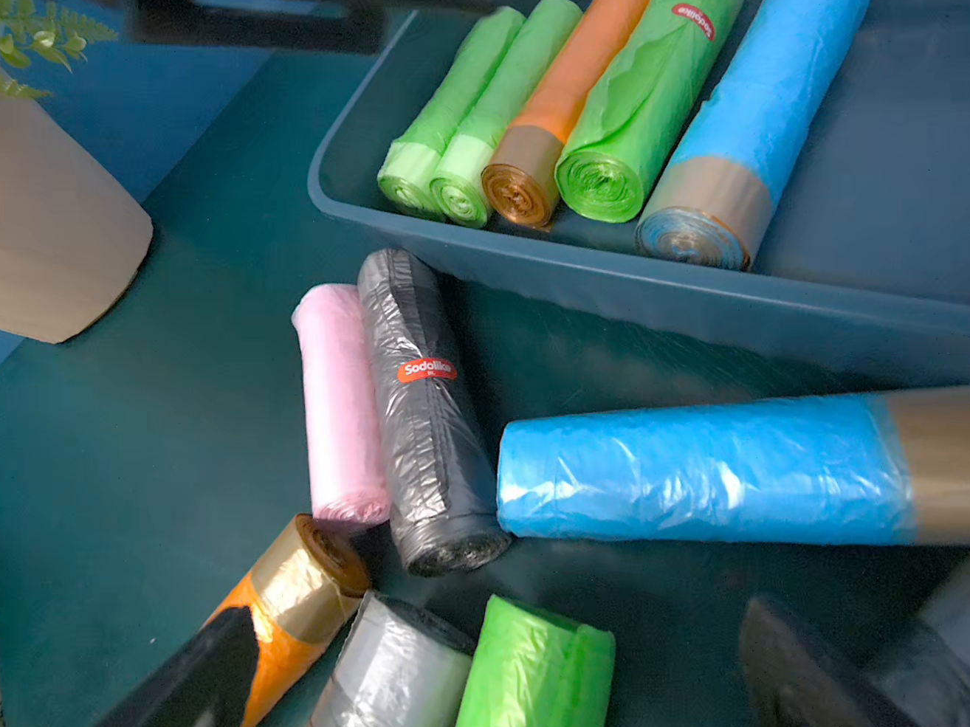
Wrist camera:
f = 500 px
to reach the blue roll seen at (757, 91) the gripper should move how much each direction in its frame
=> right: 0.113 m; up: 0.090 m; forward: 0.174 m
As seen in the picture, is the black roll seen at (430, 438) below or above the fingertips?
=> above
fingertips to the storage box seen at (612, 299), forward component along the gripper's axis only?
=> 0.133 m
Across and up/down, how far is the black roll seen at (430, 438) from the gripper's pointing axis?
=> left: 0.025 m; down: 0.030 m
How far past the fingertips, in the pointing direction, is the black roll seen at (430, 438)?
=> 0.109 m
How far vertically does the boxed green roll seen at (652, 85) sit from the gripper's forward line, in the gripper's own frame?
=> up: 0.092 m
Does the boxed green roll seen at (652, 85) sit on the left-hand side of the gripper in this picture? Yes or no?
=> no
